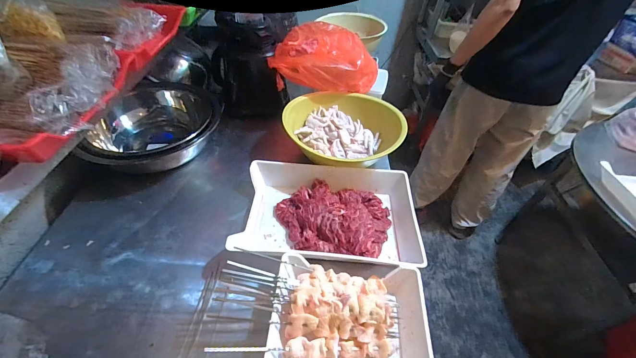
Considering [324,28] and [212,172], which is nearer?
[212,172]

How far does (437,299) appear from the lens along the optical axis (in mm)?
1375

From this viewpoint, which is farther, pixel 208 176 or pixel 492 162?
pixel 492 162

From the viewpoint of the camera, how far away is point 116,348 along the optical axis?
0.474 meters

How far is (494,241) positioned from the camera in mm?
1663

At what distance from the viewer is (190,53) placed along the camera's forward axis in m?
0.959

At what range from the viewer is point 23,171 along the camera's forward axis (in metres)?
0.340

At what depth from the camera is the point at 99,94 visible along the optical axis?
39.6 centimetres

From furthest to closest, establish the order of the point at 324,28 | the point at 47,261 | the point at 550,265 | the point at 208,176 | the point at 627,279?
the point at 550,265 → the point at 627,279 → the point at 324,28 → the point at 208,176 → the point at 47,261

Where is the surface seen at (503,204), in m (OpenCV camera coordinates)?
(1.203, 0.164, 1.891)

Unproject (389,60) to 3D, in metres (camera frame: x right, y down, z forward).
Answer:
(0.493, -0.813, 1.998)

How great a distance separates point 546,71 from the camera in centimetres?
101.7

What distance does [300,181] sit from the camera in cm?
73.9

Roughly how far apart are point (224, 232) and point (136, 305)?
0.207m

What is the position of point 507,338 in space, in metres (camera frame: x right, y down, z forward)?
(0.831, 0.694, 1.273)

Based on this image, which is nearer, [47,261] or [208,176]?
[47,261]

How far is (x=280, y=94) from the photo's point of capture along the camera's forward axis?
95.6 centimetres

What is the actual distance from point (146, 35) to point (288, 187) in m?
0.439

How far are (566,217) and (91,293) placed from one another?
166.4cm

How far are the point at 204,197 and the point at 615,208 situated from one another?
1.228 m

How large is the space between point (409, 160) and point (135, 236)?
159.6 cm

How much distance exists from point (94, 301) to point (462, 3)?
199.4 centimetres

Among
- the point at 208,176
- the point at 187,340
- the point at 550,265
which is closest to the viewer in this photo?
the point at 187,340
